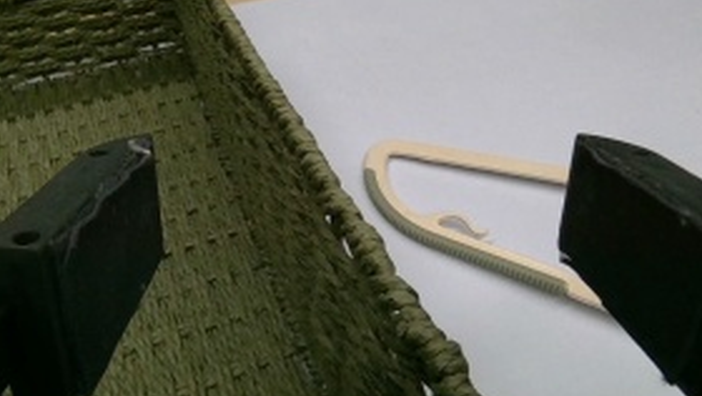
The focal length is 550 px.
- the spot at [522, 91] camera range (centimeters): 37.5
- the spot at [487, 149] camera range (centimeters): 33.3
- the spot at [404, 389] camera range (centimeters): 12.3
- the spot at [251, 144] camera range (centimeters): 21.1
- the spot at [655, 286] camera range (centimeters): 8.4
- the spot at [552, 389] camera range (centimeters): 22.8
